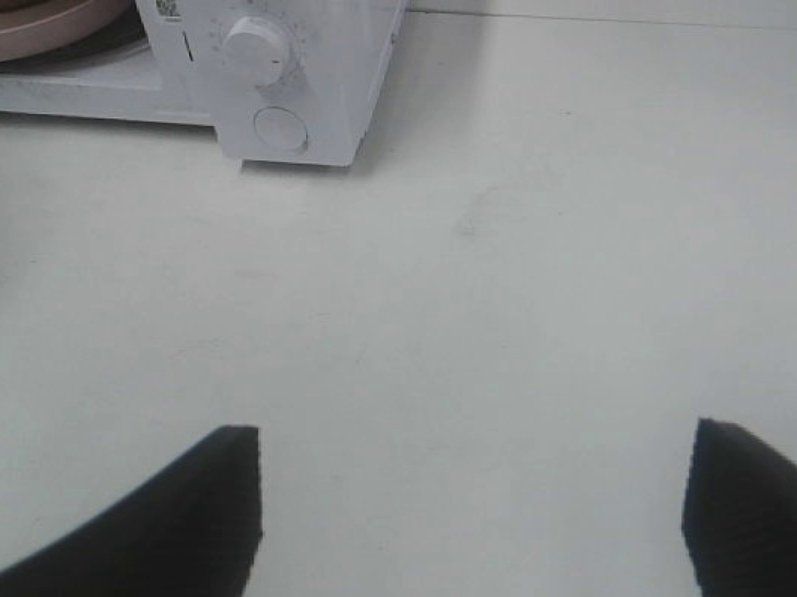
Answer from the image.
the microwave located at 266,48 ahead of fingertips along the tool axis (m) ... 0.36
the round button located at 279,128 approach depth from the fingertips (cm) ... 41
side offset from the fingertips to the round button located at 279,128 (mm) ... left: 122
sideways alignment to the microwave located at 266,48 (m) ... left: 0.11
